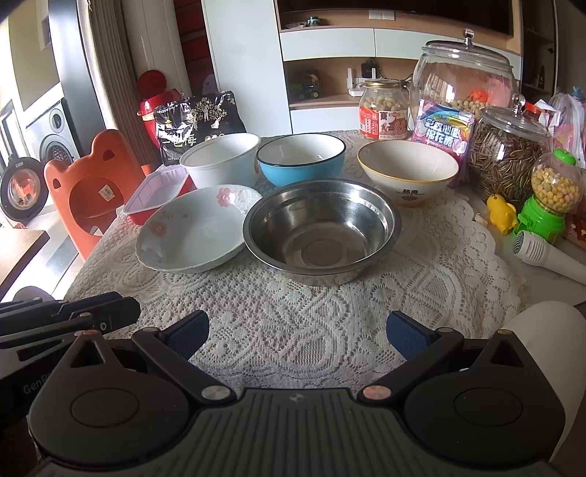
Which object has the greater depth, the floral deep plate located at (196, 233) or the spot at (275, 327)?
the floral deep plate located at (196, 233)
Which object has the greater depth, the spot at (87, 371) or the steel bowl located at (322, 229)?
the steel bowl located at (322, 229)
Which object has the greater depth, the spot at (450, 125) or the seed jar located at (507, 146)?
the spot at (450, 125)
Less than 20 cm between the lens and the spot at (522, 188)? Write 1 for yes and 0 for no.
0
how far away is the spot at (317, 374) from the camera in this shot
about 22.0 cm
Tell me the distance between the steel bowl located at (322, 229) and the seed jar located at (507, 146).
about 31.6 cm
